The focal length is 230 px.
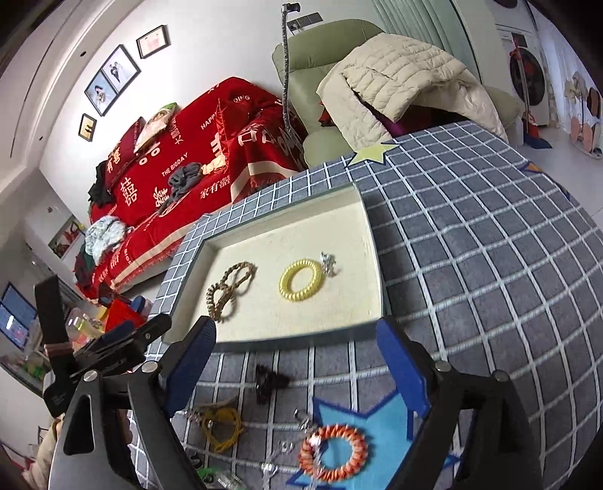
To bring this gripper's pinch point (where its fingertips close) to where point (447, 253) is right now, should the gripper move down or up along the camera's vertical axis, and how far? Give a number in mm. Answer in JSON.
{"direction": "up", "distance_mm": 40}

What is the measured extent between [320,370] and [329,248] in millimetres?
151

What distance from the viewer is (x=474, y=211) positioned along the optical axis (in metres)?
0.215

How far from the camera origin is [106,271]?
63.07 inches

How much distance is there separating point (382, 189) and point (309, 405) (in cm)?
30.0

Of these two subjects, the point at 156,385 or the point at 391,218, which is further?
the point at 391,218

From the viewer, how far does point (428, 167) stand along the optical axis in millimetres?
304

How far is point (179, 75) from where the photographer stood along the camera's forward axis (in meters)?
1.264

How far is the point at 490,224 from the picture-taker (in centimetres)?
19.3

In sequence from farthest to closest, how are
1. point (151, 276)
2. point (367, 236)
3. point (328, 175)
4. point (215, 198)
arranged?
1. point (151, 276)
2. point (215, 198)
3. point (328, 175)
4. point (367, 236)

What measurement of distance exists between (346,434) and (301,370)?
0.079 m

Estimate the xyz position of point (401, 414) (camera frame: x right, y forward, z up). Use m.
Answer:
(0.082, 0.135, -0.121)

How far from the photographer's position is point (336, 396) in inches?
6.71

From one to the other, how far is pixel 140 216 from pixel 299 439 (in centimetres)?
224.6

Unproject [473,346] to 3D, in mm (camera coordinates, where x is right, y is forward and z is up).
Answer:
(146, 137, -72)

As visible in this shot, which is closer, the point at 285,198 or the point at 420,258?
the point at 420,258

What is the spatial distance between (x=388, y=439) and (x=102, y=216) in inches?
110.99

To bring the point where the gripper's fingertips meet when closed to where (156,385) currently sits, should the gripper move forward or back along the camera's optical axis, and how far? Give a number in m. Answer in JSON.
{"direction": "back", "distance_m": 0.063}

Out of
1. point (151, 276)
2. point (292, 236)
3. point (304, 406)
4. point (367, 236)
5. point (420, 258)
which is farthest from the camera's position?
point (151, 276)

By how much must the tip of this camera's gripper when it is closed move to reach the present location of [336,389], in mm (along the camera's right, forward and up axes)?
(35, 45, -77)

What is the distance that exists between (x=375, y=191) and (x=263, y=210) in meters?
0.222

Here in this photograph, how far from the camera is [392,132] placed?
21.24 inches

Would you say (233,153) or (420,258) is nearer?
(420,258)

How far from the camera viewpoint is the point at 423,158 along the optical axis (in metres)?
0.326

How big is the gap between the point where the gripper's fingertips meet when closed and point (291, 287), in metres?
0.144

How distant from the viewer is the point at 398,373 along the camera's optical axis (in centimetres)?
8.4

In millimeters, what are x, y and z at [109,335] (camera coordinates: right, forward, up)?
(-232, 208, -97)
